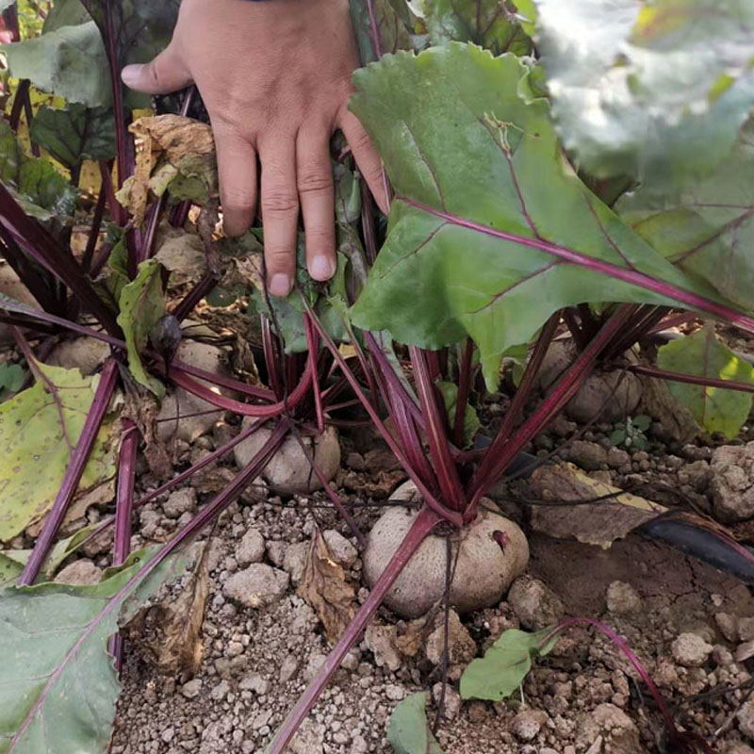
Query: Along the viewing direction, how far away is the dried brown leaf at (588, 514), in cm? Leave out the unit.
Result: 56.0
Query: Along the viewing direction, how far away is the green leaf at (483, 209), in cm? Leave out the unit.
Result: 42.0
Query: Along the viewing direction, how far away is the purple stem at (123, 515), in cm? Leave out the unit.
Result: 54.1
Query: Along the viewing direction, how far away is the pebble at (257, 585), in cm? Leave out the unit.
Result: 53.1
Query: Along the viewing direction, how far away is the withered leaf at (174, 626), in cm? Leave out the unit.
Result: 48.9
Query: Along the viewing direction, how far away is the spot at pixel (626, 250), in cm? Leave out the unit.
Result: 40.7
